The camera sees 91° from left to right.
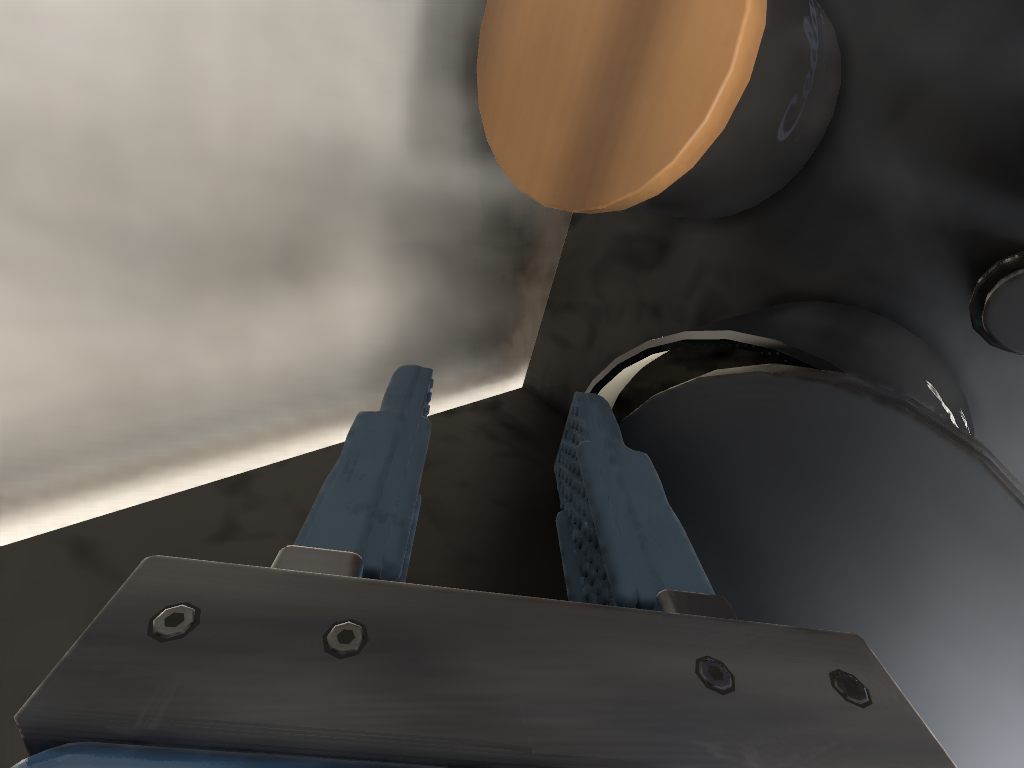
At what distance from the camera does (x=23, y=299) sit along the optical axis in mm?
143

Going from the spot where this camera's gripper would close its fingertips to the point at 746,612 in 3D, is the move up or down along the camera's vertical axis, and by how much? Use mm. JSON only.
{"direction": "down", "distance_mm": 46}

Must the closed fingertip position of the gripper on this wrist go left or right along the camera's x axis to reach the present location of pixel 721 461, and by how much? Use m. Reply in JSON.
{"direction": "right", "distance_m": 0.056}

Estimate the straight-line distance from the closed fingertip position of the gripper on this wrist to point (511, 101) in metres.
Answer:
0.099

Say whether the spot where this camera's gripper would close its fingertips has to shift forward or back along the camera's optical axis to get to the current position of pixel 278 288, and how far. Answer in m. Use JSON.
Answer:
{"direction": "forward", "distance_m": 0.041}

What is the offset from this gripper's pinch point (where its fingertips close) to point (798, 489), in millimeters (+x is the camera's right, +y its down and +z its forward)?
(68, 13, -40)

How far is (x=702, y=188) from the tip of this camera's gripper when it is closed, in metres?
0.095

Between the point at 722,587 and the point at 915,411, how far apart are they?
6.2 cm

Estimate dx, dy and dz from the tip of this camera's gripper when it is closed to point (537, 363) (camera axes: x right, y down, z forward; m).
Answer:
(0.020, -0.023, 0.147)

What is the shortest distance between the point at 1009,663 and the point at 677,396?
78 mm

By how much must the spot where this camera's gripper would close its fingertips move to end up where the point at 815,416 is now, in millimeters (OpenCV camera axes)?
(69, -4, -45)

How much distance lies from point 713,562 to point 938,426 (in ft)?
0.193

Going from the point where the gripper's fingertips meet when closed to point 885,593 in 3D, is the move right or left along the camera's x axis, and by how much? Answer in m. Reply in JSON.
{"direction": "right", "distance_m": 0.082}

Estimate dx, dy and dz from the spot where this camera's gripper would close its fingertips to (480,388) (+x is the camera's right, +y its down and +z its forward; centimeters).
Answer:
(-1.5, -0.8, 16.9)

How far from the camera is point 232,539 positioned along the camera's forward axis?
0.168 metres

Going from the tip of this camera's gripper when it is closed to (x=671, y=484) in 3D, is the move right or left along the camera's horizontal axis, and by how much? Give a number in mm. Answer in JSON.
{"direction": "right", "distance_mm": 47}

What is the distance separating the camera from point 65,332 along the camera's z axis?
15.4cm

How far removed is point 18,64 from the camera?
12.1 cm

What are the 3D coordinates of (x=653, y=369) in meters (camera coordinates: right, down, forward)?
(0.046, -0.005, 0.163)

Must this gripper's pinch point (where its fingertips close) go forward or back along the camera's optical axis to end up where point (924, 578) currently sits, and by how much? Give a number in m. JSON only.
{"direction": "back", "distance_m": 0.053}
